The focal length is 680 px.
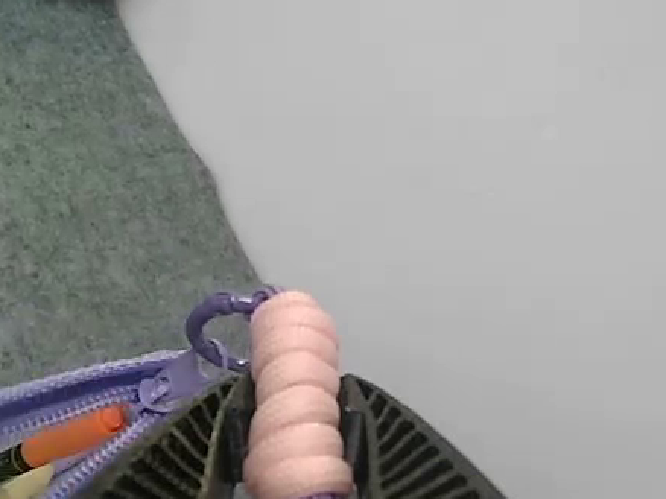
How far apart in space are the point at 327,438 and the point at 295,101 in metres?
0.411

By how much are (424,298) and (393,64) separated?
159 mm

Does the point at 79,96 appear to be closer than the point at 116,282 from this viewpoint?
No

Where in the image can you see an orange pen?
(69, 437)

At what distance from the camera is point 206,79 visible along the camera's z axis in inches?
21.41

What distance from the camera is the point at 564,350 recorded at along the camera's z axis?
42.4 centimetres

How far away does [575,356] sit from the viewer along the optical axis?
42.1 cm

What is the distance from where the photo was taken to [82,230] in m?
0.456

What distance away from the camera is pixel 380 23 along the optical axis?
45.3cm

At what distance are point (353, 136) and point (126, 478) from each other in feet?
1.325

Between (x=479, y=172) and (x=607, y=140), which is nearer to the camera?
(x=607, y=140)

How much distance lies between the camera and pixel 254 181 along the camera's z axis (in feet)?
1.757

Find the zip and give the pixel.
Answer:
[34,406]

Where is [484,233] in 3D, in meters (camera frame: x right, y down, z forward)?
(0.097, -0.010, 0.438)

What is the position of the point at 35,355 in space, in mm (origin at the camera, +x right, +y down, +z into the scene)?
(-169, 60, 395)

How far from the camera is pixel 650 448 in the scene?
407 millimetres

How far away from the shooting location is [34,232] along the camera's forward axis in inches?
16.97

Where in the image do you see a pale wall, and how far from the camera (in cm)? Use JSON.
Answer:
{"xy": [534, 125], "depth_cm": 40.9}

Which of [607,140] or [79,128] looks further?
[79,128]

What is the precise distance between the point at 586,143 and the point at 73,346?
32.4cm
